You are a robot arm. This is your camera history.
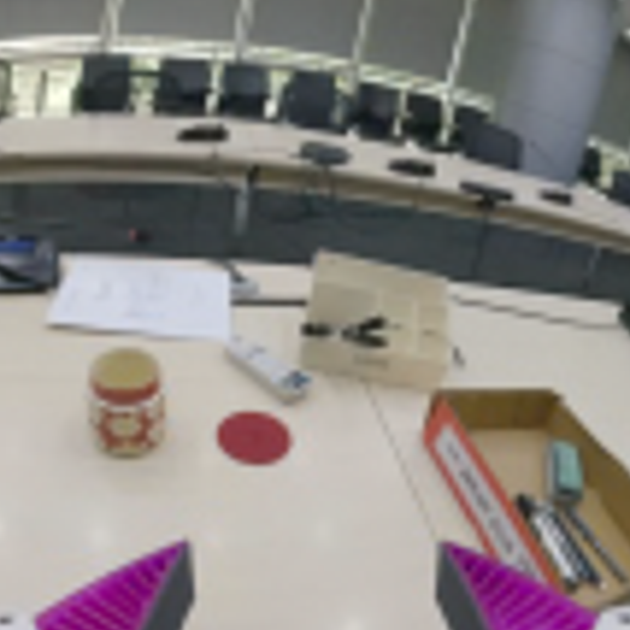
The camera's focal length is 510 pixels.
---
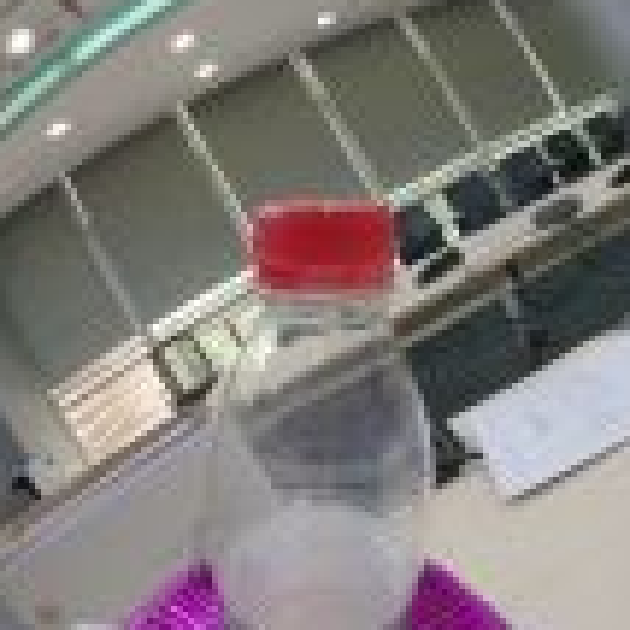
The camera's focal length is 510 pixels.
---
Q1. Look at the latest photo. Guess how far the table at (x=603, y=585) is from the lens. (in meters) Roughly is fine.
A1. About 0.30 meters.

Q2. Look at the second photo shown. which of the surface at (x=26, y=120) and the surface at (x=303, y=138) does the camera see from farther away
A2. The surface at (x=303, y=138).

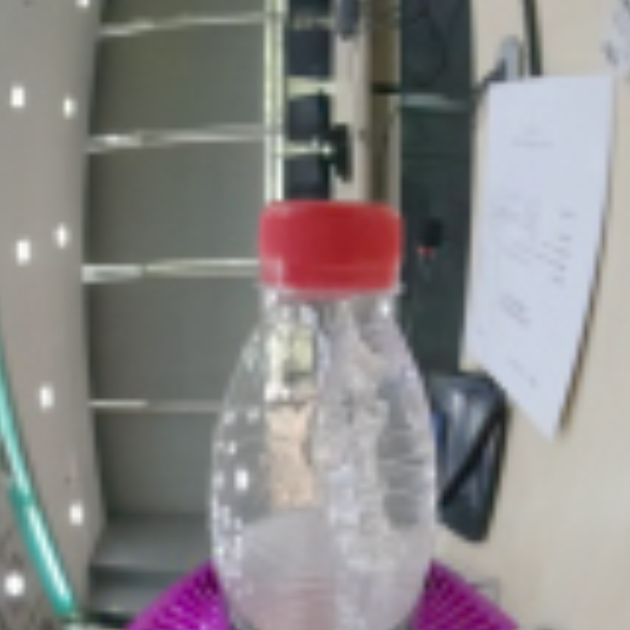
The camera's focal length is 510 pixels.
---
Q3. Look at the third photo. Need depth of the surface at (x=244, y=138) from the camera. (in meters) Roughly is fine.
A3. About 4.90 meters.

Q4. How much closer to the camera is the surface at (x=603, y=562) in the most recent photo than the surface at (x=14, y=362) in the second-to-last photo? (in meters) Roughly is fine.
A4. 4.24 meters.

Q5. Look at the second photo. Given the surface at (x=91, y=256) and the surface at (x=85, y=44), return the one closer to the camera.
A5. The surface at (x=85, y=44).

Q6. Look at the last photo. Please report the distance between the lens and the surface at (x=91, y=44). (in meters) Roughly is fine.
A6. About 4.43 meters.

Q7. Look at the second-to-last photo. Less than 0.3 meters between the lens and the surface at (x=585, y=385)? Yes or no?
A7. No.

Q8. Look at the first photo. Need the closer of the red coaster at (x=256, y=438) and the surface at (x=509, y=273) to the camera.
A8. The red coaster at (x=256, y=438).

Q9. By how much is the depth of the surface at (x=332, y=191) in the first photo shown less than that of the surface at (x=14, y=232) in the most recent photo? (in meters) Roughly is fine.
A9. 1.31 meters.

